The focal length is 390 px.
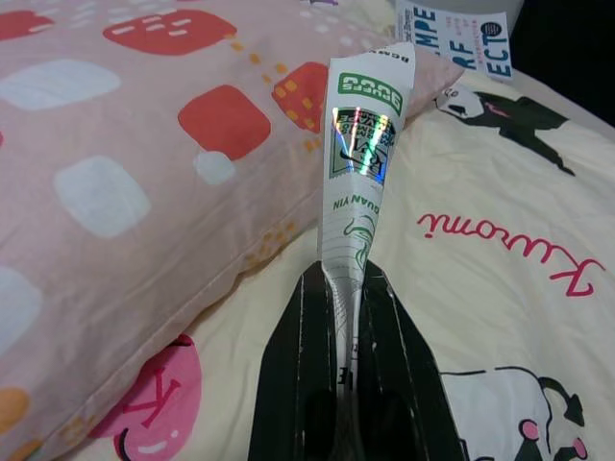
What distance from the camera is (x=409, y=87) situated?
0.422ft

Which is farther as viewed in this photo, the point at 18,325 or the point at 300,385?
the point at 18,325

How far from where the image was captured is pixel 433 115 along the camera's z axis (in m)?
0.463

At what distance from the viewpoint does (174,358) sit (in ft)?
0.803

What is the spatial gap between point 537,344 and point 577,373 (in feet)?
0.099

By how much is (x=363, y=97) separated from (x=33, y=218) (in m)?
0.161

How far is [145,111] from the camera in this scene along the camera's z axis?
238mm

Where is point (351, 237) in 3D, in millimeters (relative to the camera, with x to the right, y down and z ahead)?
(10, 1, 100)

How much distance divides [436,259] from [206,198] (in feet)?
0.626

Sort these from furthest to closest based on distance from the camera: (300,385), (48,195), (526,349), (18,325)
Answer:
1. (526,349)
2. (48,195)
3. (18,325)
4. (300,385)

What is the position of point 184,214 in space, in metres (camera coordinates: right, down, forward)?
(-0.072, -0.011, 0.225)

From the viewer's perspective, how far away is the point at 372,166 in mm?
110

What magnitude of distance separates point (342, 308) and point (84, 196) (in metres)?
0.164

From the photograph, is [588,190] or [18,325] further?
[588,190]

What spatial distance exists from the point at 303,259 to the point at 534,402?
17.8 cm

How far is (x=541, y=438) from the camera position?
0.789ft

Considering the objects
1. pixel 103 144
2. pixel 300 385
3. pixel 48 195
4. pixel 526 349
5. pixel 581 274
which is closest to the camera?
pixel 300 385

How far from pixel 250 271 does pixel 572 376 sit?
0.233m

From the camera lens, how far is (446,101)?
495 millimetres

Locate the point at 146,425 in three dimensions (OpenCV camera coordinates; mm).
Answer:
(-90, 105, 219)

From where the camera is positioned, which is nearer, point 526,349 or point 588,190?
point 526,349

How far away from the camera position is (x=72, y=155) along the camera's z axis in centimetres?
20.6

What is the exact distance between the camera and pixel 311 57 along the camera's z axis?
0.339 meters
